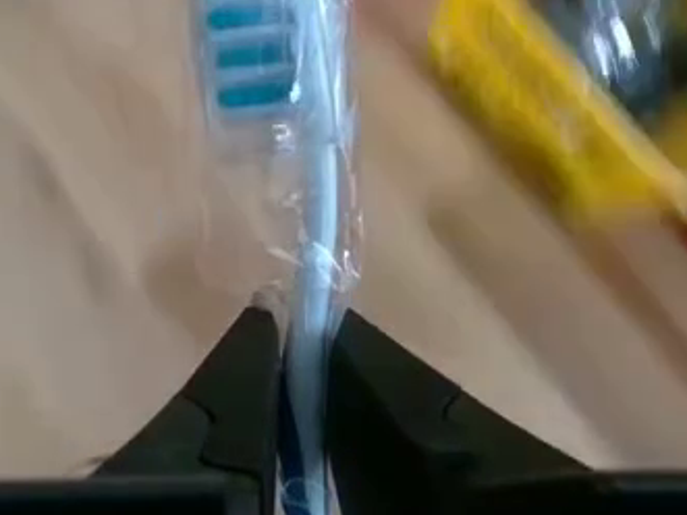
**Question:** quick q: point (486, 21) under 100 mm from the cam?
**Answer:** No.

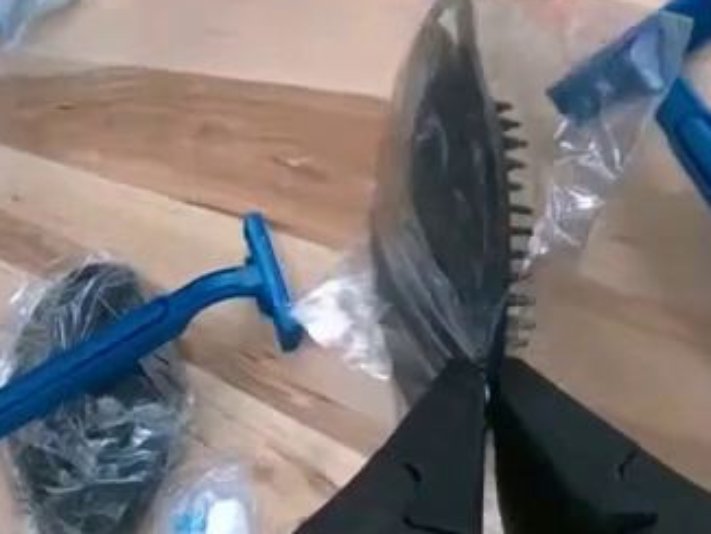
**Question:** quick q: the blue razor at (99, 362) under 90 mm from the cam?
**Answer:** No.

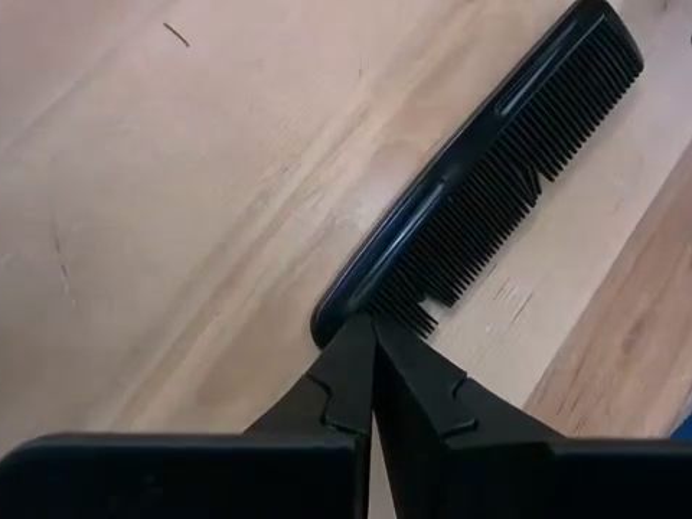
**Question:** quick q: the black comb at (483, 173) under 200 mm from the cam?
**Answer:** Yes.

